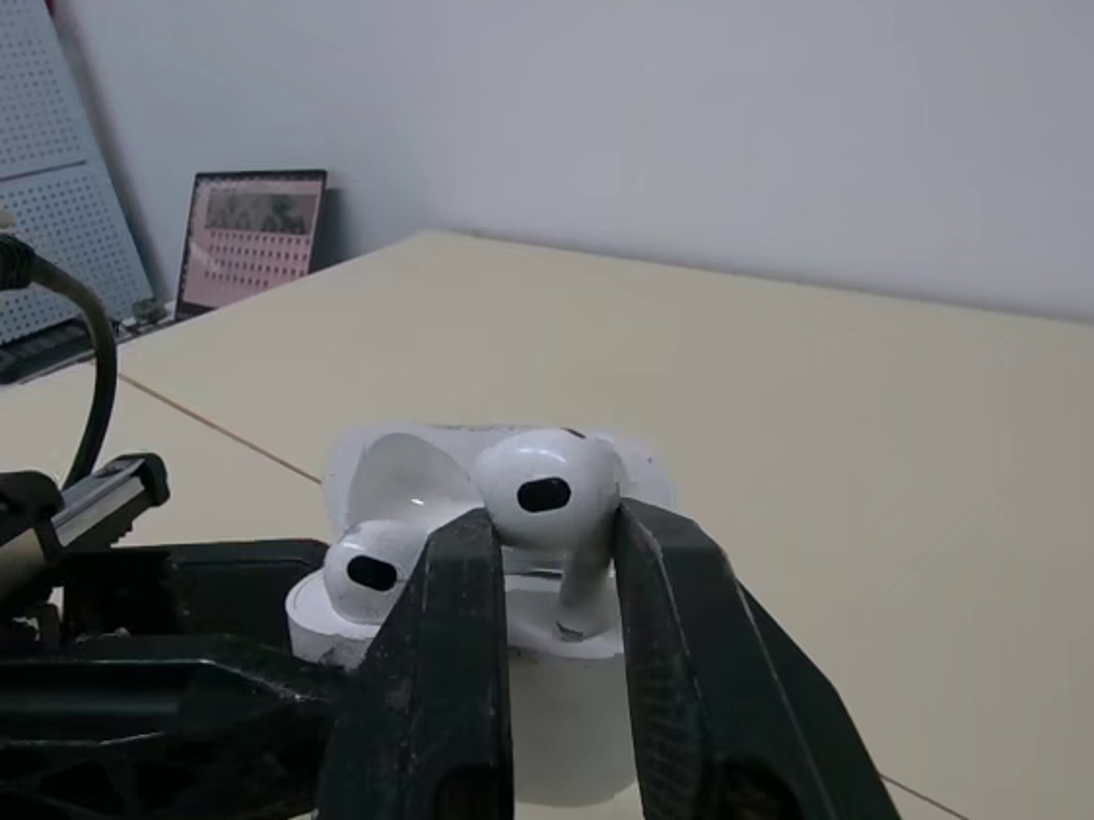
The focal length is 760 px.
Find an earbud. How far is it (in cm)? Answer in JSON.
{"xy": [370, 562], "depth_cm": 10.4}
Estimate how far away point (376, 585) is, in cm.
10.5
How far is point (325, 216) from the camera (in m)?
1.01
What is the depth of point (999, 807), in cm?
22.0
